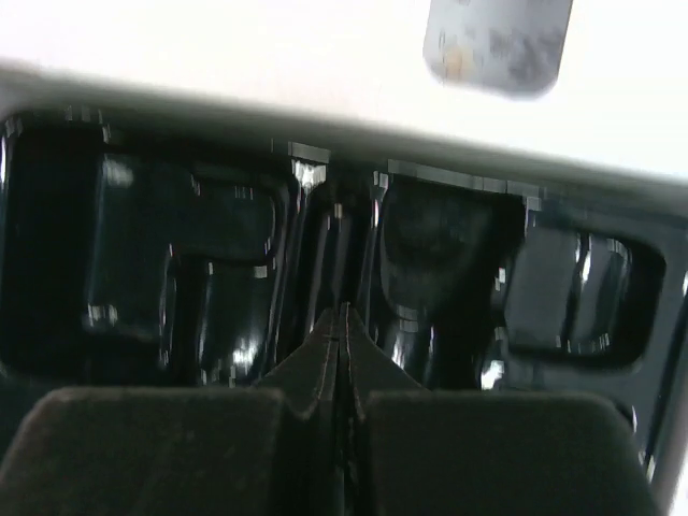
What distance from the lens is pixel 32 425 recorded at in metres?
0.032

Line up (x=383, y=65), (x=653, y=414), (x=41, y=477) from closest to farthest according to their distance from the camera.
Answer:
(x=41, y=477), (x=383, y=65), (x=653, y=414)

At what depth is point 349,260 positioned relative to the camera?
0.151m

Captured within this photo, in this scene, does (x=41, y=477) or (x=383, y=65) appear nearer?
(x=41, y=477)

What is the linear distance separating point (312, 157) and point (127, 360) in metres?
0.115

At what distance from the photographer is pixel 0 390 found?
0.155 meters

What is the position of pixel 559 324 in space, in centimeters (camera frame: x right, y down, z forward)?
(8.3, 2.4, 16.3)

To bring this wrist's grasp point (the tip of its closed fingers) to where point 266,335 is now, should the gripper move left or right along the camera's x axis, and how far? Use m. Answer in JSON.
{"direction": "left", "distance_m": 0.033}

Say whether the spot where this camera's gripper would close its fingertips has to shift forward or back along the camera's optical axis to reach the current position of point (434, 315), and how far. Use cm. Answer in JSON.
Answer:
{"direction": "forward", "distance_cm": 1.9}

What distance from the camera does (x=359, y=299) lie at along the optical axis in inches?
5.97

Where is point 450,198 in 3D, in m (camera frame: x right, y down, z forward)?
(0.039, -0.024, 0.156)

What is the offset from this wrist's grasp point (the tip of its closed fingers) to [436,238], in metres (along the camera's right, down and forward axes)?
(0.036, -0.028, 0.010)

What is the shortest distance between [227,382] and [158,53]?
0.133 m

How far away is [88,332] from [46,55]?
11.3cm

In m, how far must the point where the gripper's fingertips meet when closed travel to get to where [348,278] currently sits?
0.014

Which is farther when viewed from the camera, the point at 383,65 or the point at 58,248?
the point at 58,248

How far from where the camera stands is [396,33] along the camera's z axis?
0.133m

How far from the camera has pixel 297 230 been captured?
0.503 feet

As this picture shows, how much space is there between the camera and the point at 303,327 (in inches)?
6.18

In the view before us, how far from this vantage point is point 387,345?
16.3cm

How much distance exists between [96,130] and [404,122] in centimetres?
11.0

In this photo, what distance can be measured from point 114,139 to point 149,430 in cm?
16.0

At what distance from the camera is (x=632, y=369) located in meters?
0.156

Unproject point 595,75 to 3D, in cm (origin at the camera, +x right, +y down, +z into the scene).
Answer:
(8.1, -6.0, 13.5)

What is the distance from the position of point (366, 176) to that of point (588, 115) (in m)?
0.075

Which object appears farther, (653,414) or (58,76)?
(653,414)

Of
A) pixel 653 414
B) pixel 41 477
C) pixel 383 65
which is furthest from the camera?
pixel 653 414
